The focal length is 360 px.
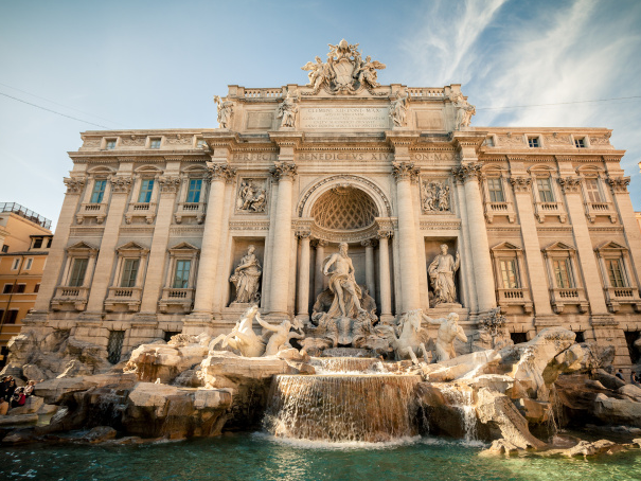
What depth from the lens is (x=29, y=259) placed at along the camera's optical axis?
30442mm

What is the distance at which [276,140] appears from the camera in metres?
19.9

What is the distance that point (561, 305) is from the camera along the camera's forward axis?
1747 cm

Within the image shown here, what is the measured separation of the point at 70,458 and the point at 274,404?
476 centimetres

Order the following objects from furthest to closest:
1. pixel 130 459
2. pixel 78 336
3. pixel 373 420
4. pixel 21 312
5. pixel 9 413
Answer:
1. pixel 21 312
2. pixel 78 336
3. pixel 9 413
4. pixel 373 420
5. pixel 130 459

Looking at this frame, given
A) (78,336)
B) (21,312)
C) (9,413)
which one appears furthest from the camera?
(21,312)

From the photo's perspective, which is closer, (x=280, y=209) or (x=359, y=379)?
(x=359, y=379)

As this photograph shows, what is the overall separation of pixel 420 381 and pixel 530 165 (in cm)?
1602

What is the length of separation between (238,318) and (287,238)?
4.58m

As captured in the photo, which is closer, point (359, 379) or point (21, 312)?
point (359, 379)

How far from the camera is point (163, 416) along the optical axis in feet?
31.1

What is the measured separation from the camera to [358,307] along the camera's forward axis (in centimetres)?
1687

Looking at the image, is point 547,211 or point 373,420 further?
point 547,211

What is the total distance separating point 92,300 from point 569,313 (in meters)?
24.5

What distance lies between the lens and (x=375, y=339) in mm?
15485

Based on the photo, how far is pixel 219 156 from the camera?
66.3ft

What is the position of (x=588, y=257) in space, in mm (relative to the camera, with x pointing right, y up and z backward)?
(14300, -930, -18352)

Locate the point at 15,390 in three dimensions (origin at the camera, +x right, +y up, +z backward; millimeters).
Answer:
(-11477, -5656, -14188)

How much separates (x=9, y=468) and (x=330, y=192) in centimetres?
1609

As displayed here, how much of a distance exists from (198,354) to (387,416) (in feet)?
24.3

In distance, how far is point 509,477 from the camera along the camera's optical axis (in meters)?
6.50

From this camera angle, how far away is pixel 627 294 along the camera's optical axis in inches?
703

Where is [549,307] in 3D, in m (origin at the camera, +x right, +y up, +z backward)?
(11.59, -3.40, -17.53)
